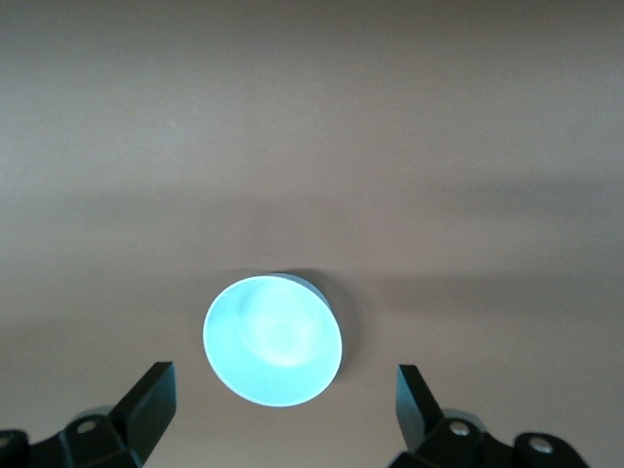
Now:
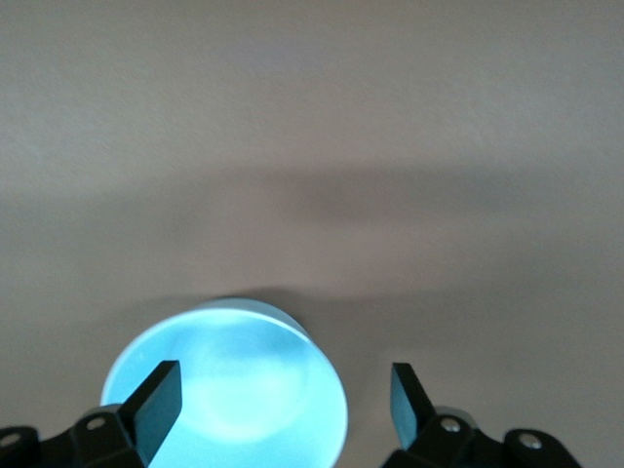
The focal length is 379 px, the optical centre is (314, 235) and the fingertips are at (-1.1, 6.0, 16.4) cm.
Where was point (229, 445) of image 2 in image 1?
[273, 366]
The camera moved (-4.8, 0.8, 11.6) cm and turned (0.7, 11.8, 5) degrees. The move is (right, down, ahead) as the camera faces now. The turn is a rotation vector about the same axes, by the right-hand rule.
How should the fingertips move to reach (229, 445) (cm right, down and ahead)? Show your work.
In image 1: (273, 366)
Lens distortion: small
Corrected for the turn = (273, 366) rotated by (-0.7, -11.8, -5) degrees = (203, 384)
Shift in y = 384 - 445 = -61 px
Pixels from centre = 384 - 235 = 149 px
Depth = (focal length * move down - pixels from centre * move ahead) / shift = (379 * 0.8 - 149 * 11.6) / (-61) = (303.2 - 1728.4) / (-61) = -1425.2 / (-61) = 23.4 cm
Right of the camera = (x - centre x) * depth / focal length = (229 - 314) * 23.4 / 379 = -5.2 cm
Down from the camera = (y - centre y) * depth / focal length = (445 - 235) * 23.4 / 379 = 13.0 cm
From the fingertips = (right, down, depth) - fingertips = (-5.2, 13.0, 23.4) - (-1.1, 6.0, 16.4) = (-4.1, 7.0, 7.0) cm
Is that point where the fingertips would close? no
